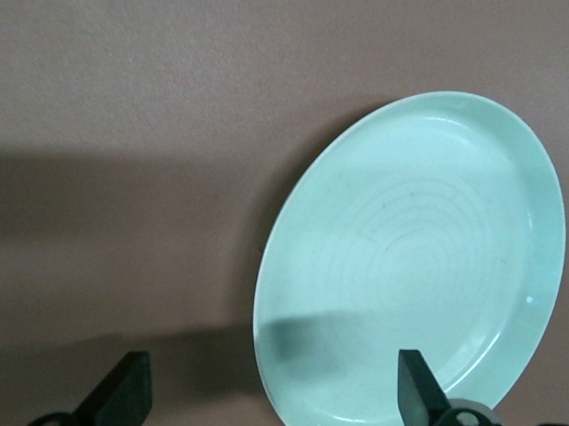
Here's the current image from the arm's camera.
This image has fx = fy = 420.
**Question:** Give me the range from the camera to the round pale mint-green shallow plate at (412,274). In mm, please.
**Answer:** Approx. 213 millimetres

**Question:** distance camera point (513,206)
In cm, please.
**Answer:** Approx. 23 centimetres

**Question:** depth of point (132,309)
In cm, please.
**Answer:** Approx. 16 centimetres

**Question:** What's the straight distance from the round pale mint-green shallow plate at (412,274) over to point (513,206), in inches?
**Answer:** Approx. 3 inches

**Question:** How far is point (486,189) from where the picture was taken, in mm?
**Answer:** Approx. 221 millimetres

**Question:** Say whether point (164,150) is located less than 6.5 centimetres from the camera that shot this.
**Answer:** Nope

